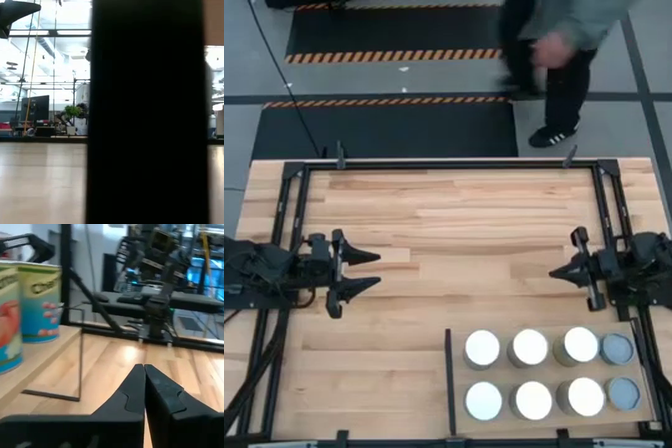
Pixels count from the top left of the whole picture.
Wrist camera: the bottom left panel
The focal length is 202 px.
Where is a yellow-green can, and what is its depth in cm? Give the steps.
Position in the image: (40, 299)
Endpoints: (38, 264), (44, 341)
Size in pixels = sqrt((44 - 38)^2 + (341 - 264)^2) = 77 px
Physical size: about 9.8 cm
Depth = focal length * physical size / size in pixels = 202 * 9.8 / 77 = 25.7 cm
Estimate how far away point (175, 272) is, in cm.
51.2
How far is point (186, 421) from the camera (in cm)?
5.1
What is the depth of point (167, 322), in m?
0.770
